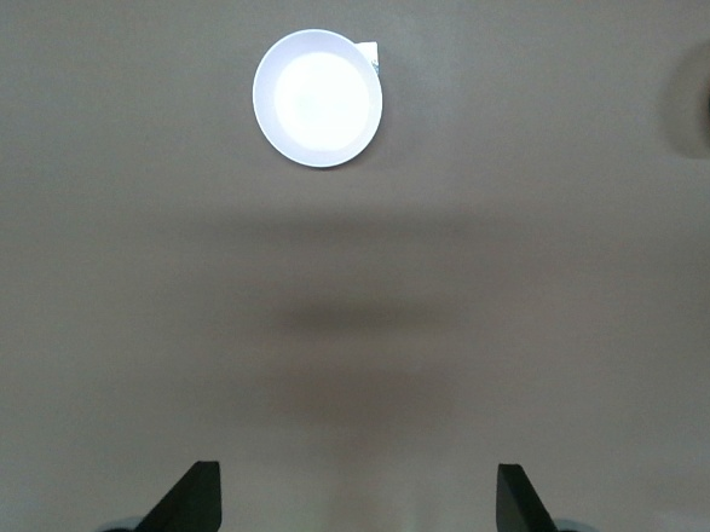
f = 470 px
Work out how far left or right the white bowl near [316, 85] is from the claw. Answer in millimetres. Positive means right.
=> -64
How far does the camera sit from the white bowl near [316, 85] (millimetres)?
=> 464
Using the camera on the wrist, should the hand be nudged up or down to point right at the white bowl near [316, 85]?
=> up
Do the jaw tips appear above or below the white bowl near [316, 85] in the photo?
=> below
